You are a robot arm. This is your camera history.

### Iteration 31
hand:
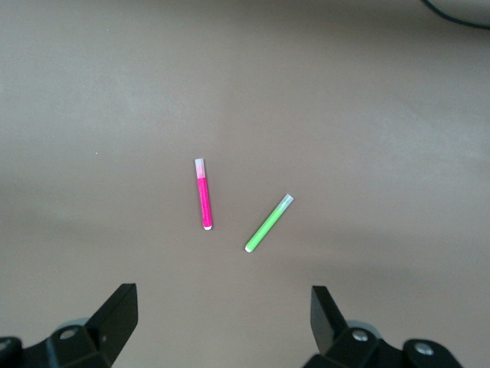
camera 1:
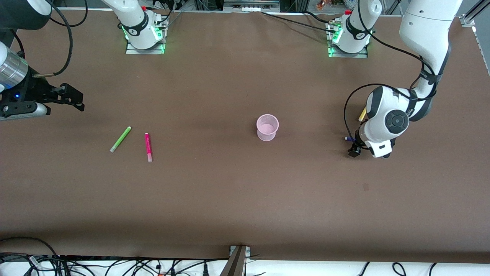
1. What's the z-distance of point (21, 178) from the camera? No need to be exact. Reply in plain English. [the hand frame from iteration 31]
It's 22 inches away.

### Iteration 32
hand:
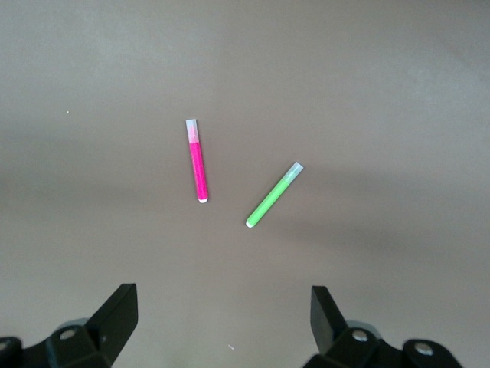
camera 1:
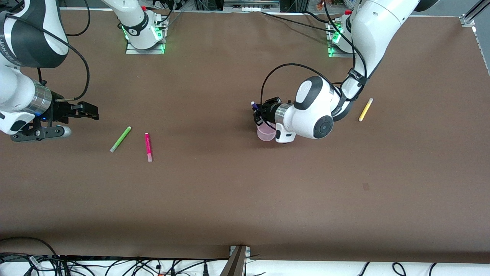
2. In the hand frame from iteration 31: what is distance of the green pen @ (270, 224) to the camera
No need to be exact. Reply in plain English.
Approximately 22 inches.
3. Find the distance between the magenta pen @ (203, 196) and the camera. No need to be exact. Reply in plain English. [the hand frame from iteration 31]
Maybe 22 inches.
